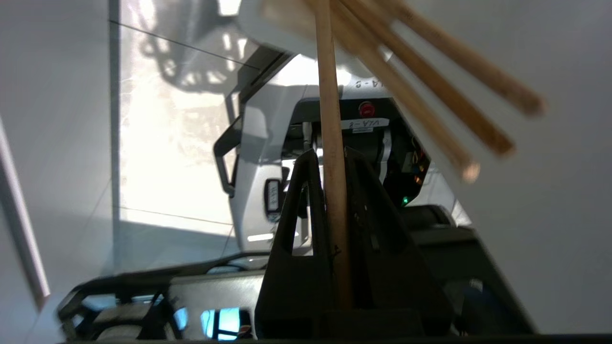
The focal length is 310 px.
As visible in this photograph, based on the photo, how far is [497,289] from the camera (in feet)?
1.02

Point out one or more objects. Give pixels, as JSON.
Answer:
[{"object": "light-brown wooden chopstick", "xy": [333, 157]}]

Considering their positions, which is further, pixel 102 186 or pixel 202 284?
pixel 102 186

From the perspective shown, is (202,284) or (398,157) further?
(398,157)

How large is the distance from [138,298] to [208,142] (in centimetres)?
59.4

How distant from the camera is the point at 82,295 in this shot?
32.8cm

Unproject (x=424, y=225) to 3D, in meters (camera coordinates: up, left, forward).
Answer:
(-0.073, -0.173, 0.441)

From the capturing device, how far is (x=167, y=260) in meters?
1.21

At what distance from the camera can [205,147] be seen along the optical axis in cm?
88.4

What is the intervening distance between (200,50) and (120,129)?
32.2cm

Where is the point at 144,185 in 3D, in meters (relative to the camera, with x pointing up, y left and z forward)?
(-0.034, 0.493, 0.958)

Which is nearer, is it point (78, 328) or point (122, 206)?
point (78, 328)

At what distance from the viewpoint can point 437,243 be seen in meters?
0.37

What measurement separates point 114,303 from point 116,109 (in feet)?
1.91

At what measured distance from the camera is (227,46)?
70.3 cm

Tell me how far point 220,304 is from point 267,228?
1.359 feet

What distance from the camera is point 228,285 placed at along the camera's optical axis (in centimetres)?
33.0

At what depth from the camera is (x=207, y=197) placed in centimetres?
101.1
